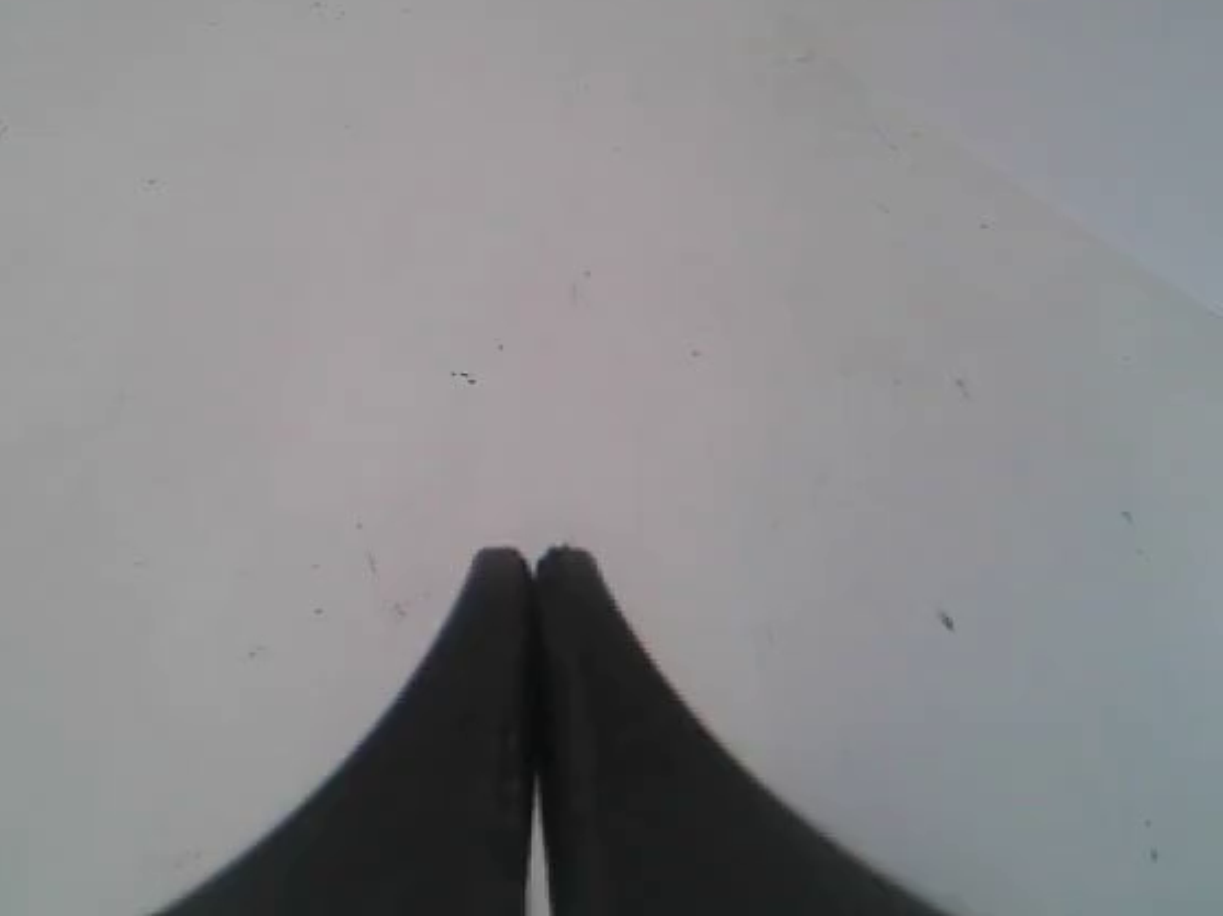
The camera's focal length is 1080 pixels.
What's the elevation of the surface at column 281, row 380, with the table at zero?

0.0 centimeters.

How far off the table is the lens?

22.0 centimeters.

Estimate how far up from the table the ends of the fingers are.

11.6 centimeters.

